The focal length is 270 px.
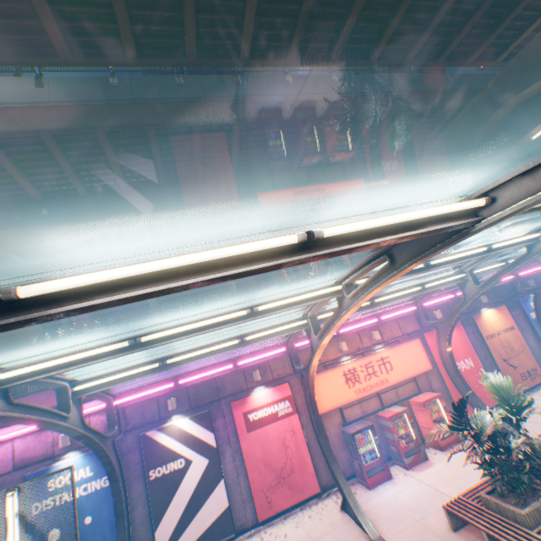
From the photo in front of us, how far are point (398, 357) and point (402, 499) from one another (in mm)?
5672

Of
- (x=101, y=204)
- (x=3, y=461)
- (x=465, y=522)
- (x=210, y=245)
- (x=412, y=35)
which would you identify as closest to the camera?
(x=465, y=522)

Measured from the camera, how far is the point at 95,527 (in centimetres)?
922

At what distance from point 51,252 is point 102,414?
1074cm

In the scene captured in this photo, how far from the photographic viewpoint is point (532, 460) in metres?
7.04

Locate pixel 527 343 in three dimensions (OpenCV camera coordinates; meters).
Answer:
(14.86, 4.22, 15.62)

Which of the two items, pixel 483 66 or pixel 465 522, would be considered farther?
pixel 483 66

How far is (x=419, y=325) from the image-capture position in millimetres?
13836

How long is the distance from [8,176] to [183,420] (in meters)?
12.1

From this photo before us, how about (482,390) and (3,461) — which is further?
(482,390)

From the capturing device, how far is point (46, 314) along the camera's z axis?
1.96 metres

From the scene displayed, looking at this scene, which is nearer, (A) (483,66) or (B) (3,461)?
(B) (3,461)

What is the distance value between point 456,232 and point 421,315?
11.7 m

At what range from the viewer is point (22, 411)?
518cm

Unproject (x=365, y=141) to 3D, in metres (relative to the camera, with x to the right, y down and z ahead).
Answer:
(5.45, -7.39, 15.50)

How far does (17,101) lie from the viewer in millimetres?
9555

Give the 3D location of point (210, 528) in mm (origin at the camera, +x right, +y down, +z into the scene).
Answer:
(-2165, 9383, 9828)

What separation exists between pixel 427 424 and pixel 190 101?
17278 mm

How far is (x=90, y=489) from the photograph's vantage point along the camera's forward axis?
9.52 meters

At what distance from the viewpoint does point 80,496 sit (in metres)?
9.41

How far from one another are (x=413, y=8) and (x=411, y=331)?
13576 mm

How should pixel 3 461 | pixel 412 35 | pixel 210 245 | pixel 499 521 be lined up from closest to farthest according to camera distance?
pixel 499 521, pixel 3 461, pixel 412 35, pixel 210 245

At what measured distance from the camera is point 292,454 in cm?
1116
